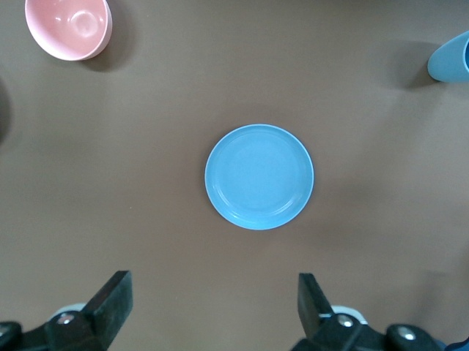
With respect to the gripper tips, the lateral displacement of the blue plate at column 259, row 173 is 59 millimetres right.
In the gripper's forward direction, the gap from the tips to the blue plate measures 379 millimetres.
